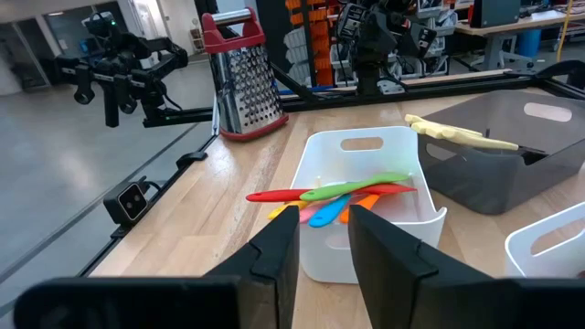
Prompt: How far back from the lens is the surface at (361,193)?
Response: 309 mm.

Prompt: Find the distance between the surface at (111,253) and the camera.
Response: 373 mm.

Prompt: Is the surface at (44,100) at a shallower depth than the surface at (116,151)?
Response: No.

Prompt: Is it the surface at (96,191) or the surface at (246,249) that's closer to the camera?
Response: The surface at (246,249).

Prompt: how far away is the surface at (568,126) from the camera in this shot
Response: 372 mm.

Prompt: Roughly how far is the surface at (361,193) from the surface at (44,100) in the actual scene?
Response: 5946 mm.

